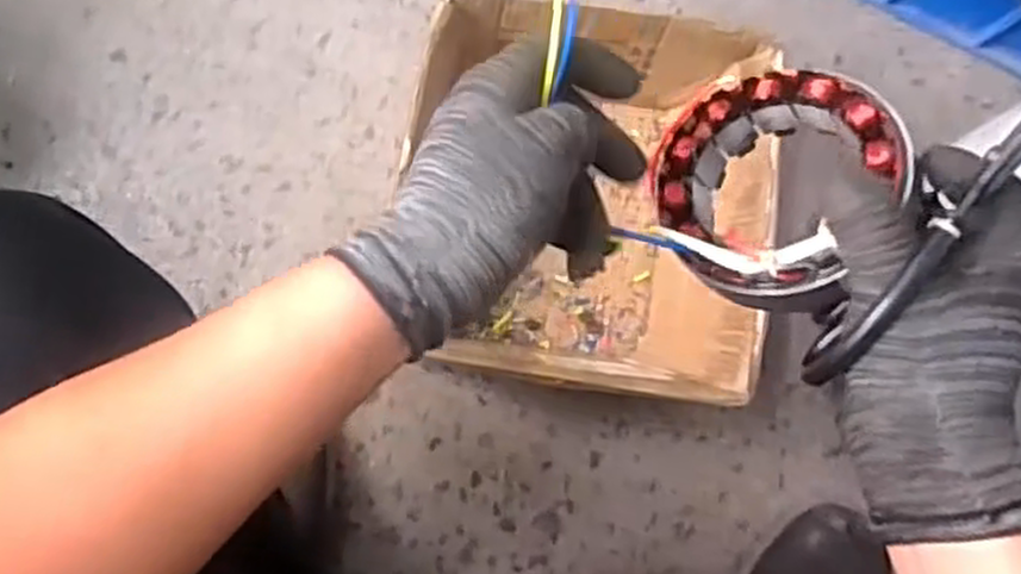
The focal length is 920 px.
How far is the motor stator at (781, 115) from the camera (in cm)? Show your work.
Edge pixels: (650, 190), (916, 190)
Physical size ≈ 13.0 cm
Apparent size = 916 − 650 = 266 px
Distance = focal length × physical size / apparent size = 920 × 13.0 / 266 = 45.0 cm
